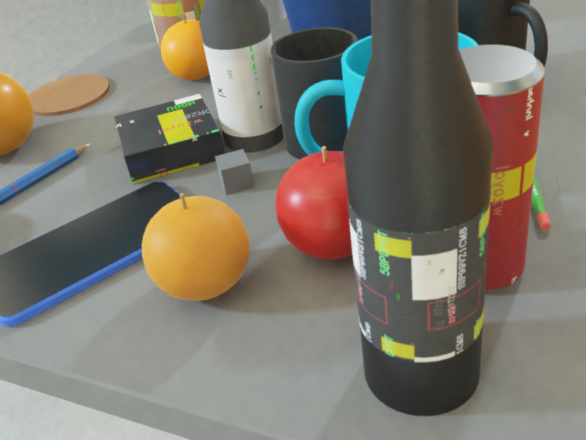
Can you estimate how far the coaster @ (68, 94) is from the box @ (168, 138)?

roughly 21.3 cm

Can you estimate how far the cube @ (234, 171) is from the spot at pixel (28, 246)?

roughly 15.7 cm

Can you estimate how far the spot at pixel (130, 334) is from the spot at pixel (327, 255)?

roughly 12.9 cm

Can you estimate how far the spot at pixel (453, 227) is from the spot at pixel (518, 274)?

roughly 14.8 cm

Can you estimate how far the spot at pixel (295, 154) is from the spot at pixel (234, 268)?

roughly 16.9 cm

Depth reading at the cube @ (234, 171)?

Depth: 50.2 cm.

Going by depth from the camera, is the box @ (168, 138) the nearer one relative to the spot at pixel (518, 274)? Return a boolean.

false

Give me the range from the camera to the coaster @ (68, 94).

Its depth is about 69.3 cm.

